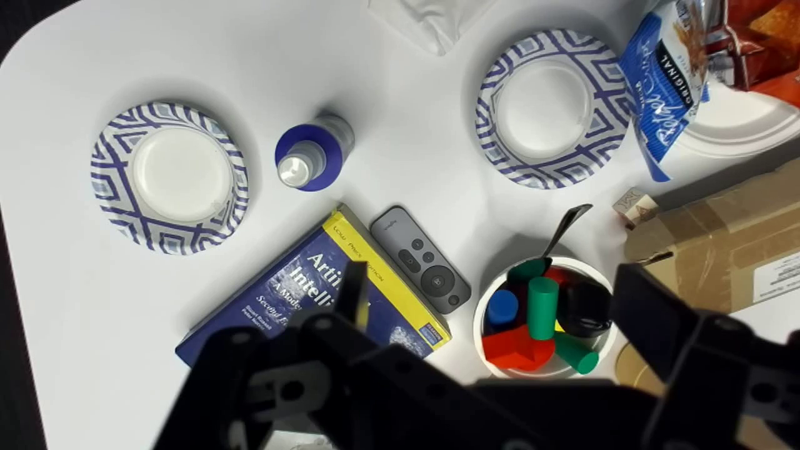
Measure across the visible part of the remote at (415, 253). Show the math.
Physical size ≈ 13.9 cm
Edge pixels: (382, 215), (459, 305)
Size in pixels = √((459 - 382)² + (305 - 215)²) = 118 px
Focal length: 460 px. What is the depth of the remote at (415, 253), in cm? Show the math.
Depth = focal length · physical size / size in pixels = 460 · 13.9 / 118 = 54.2 cm
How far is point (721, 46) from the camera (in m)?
0.441
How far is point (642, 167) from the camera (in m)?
0.497
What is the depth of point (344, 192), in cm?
49.3
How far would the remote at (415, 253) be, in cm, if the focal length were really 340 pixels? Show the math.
Depth = focal length · physical size / size in pixels = 340 · 13.9 / 118 = 40.1 cm
